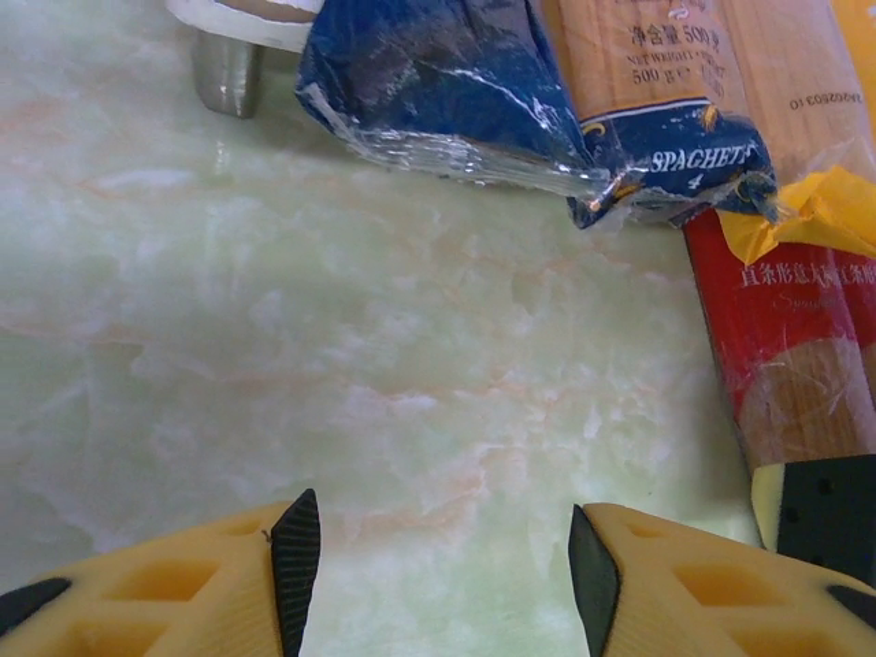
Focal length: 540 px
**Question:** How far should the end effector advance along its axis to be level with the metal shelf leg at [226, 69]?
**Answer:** Approx. 13.4 centimeters

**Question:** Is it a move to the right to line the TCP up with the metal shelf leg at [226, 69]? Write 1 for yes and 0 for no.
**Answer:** 0

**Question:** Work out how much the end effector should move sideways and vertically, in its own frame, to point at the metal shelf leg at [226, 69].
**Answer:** Left 7.7 centimeters, then up 6.1 centimeters

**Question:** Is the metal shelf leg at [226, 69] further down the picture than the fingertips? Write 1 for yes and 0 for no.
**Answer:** 0

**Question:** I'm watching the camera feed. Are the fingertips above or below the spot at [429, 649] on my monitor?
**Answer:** Above

